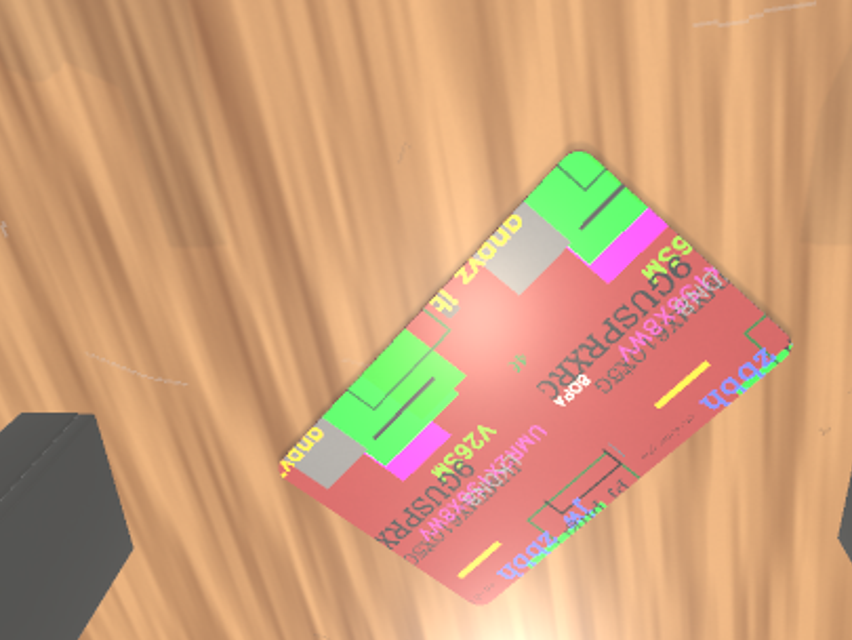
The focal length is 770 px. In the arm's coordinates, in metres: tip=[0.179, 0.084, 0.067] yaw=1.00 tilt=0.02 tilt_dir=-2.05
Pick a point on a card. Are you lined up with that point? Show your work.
Card: at (535, 386)
Spot straight below the gripper: (492, 315)
Offset right in the picture ≈ 0.008 m
Offset up in the picture ≈ -0.014 m
Picture right, in the arm's axes = (cos(yaw), sin(yaw)) = (cos(1.00), sin(1.00)) = (0.540, 0.841)
Picture up, in the arm's axes = (-sin(yaw), cos(yaw)) = (-0.841, 0.540)
Move = offset right · picture right + offset up · picture up = 0.008 · (0.540, 0.841) + (-0.014) · (-0.841, 0.540) = (0.016, -0.001) m
New position = tip + move = (0.179, 0.084) + (0.016, -0.001) = (0.195, 0.083) m
Distance to move = √(0.016² + (-0.001)²) = 0.016 m
Lined up (within 0.02 m)? 0.016 < 0.02, so yes
